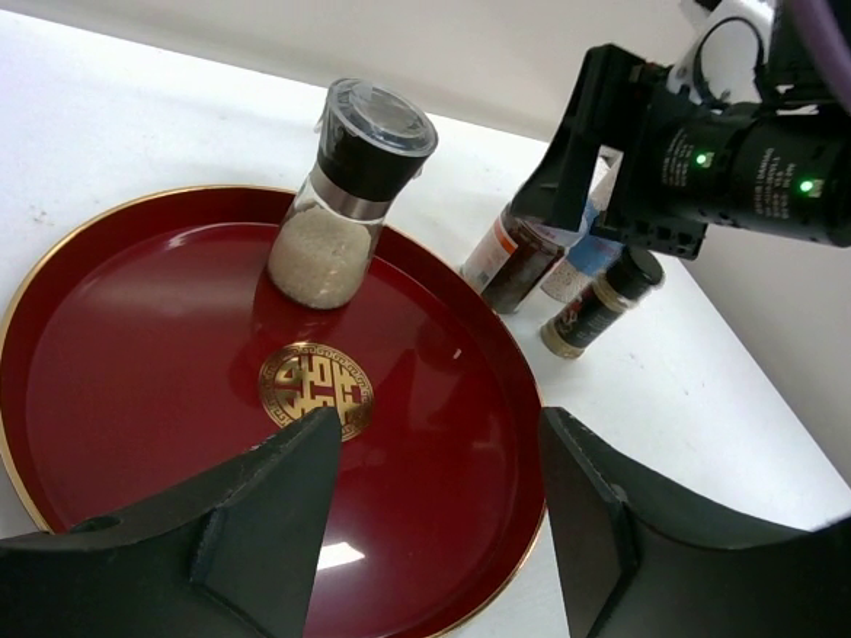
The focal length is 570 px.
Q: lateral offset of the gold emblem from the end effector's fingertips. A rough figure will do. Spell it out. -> left: eight centimetres
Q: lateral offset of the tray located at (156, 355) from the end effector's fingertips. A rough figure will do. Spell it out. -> left: fifteen centimetres
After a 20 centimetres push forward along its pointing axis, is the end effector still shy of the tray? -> no
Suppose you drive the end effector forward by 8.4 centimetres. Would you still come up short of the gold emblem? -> yes
